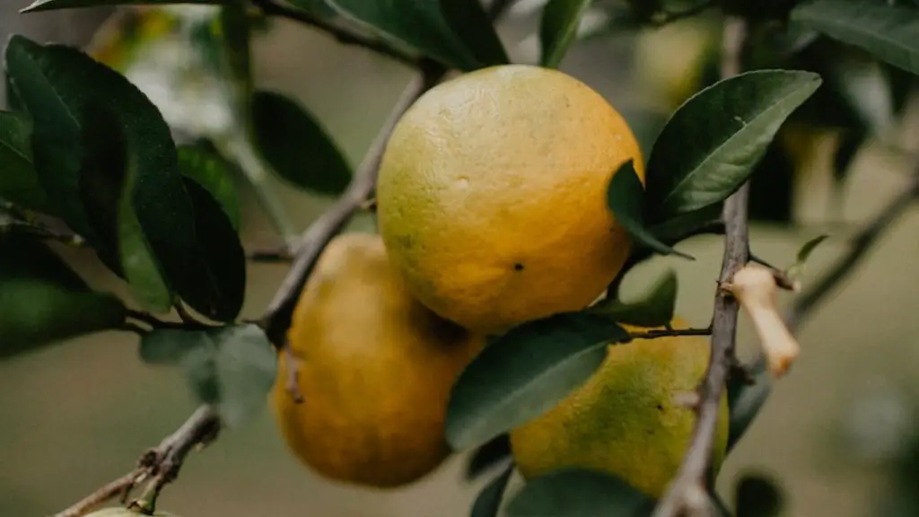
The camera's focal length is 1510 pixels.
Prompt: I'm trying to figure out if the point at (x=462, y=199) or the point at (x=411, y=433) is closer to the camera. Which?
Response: The point at (x=462, y=199)

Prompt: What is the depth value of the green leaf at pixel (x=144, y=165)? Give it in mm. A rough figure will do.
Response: Around 372 millimeters

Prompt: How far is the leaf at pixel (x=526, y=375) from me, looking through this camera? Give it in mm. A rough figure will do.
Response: Around 356 millimeters

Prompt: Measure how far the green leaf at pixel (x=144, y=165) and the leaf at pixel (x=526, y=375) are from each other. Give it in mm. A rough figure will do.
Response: Around 107 millimeters

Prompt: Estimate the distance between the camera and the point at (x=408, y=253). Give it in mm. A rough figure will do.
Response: Around 384 millimeters

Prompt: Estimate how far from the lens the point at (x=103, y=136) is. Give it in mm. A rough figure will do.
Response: Around 347 millimeters

